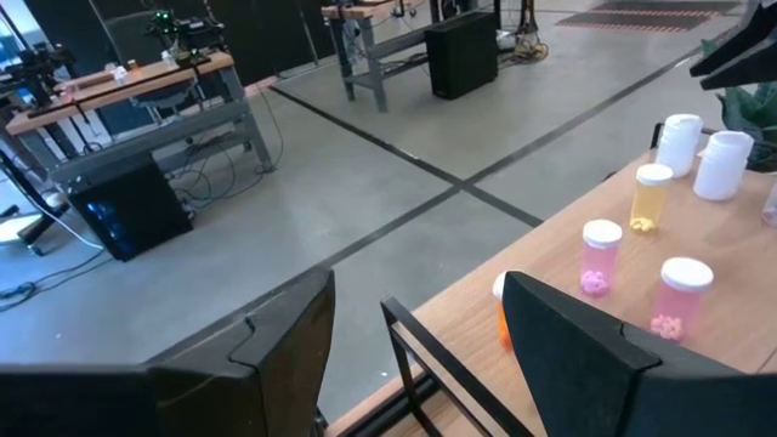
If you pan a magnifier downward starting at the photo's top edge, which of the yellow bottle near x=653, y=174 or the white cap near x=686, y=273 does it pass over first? The yellow bottle
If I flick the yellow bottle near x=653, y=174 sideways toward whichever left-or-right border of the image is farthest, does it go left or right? Left
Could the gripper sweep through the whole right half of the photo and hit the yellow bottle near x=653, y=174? Yes
